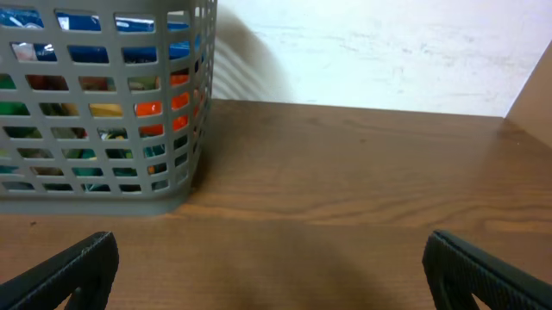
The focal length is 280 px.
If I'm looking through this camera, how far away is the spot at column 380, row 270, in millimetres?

I'd estimate 282 millimetres.

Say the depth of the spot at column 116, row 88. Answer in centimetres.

About 21.3 centimetres.

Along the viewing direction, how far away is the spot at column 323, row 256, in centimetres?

Roughly 29.2 centimetres from the viewpoint.

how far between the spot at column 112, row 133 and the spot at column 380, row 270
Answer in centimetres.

Roughly 28.8 centimetres.

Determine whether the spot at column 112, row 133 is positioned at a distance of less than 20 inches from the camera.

yes

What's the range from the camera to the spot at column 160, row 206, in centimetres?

It's 31.8 centimetres away.

